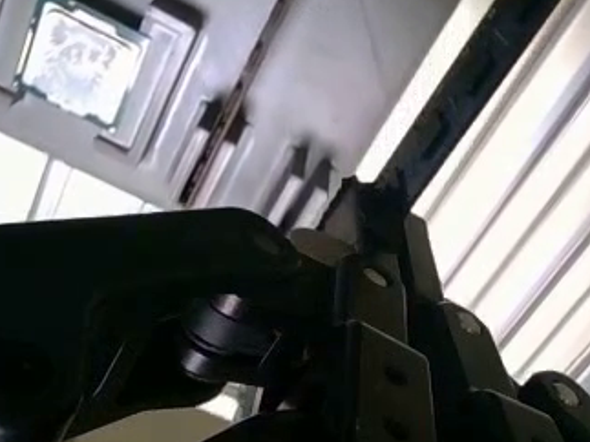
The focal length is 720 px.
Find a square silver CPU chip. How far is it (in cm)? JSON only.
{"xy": [83, 57], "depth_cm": 24.2}
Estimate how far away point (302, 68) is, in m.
0.256
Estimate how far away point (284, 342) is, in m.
0.109
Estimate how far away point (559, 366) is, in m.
0.329
